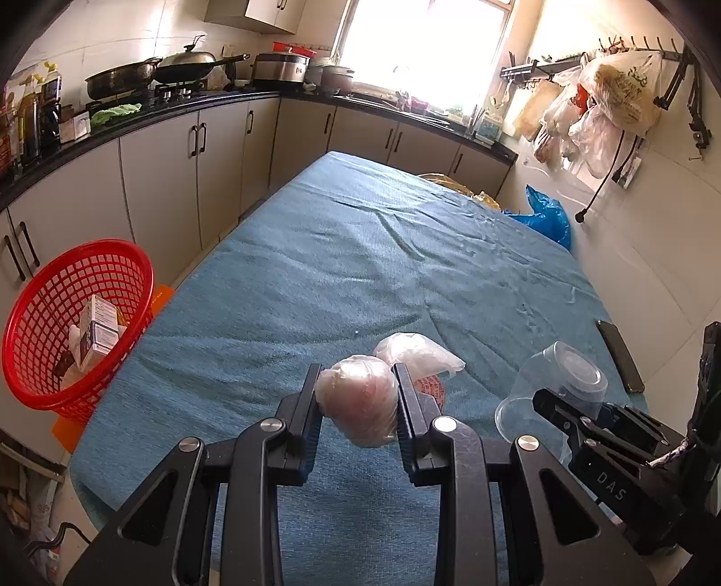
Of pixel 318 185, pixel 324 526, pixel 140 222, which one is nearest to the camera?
pixel 324 526

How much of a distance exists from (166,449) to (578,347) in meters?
0.48

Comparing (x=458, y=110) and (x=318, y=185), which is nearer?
(x=318, y=185)

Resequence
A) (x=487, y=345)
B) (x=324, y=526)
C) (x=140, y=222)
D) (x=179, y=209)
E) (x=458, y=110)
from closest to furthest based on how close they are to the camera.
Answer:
(x=324, y=526)
(x=487, y=345)
(x=140, y=222)
(x=179, y=209)
(x=458, y=110)

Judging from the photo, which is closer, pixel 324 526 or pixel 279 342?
pixel 324 526

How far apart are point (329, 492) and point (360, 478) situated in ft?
0.07

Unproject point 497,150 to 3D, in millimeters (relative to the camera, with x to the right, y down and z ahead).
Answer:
(908, -974, 1454)

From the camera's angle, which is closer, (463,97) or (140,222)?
(140,222)

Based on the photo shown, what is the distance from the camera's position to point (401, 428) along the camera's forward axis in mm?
85

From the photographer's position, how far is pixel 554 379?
0.482 feet

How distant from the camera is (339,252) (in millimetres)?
302

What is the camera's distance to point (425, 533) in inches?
4.84

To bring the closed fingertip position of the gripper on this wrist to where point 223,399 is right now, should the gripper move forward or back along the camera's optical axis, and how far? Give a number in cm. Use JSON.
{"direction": "forward", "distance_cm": 2.6}

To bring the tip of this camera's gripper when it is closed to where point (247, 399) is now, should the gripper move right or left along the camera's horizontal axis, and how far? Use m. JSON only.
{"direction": "left", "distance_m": 0.072}

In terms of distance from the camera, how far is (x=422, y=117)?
142.0 cm

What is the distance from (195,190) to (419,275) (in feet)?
3.54

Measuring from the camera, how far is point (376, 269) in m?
0.30

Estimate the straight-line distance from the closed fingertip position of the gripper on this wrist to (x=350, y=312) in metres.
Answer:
0.12

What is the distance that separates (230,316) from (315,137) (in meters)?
1.59

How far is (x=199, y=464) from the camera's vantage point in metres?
0.06

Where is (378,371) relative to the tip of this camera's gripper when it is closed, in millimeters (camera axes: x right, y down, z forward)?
(7, -10, -36)

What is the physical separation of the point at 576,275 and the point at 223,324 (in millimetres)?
699

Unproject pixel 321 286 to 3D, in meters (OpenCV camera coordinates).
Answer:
(-0.035, -0.012, 0.255)

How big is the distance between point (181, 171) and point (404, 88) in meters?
1.60

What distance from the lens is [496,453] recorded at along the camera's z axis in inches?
2.62

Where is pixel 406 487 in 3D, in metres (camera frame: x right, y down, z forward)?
(0.031, 0.119, 0.146)

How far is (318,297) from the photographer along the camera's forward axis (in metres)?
0.24
